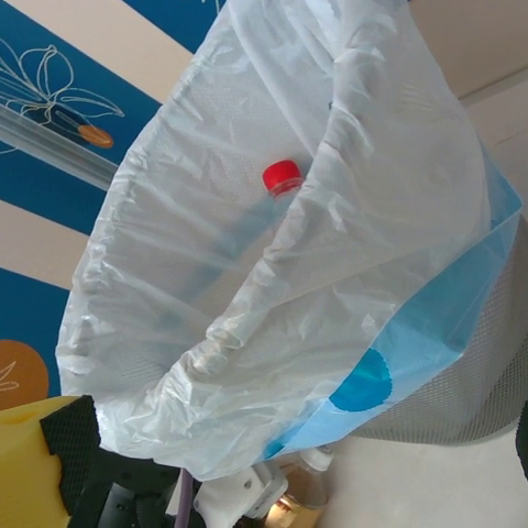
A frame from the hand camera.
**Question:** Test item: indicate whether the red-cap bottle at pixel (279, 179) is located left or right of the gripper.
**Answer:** Left

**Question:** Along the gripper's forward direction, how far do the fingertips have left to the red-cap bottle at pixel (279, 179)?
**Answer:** Roughly 28.8 cm

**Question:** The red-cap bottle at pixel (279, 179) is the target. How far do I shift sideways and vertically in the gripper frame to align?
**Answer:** Left by 2.2 cm, down by 2.8 cm

